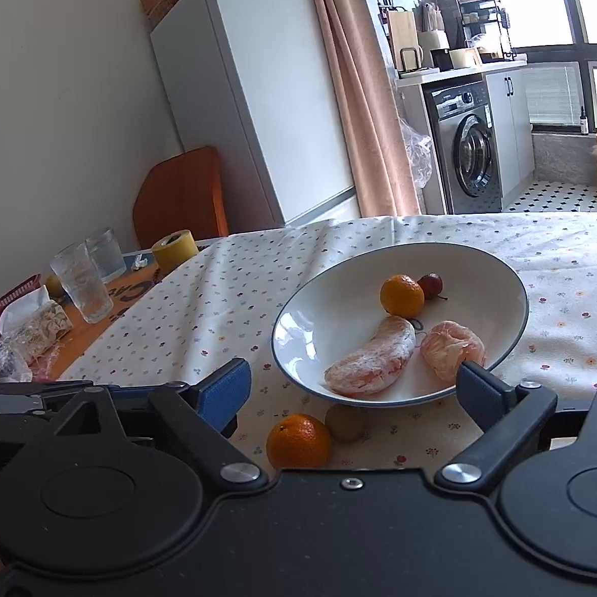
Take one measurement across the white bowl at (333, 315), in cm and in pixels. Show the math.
True size ≈ 19.7 cm
Opposite edges: (274, 358), (526, 292)
Size in pixels = √((526 − 274)² + (358 − 292)²) = 260 px
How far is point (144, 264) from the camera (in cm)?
68.5
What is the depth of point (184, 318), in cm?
44.2
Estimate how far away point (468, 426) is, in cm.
22.3
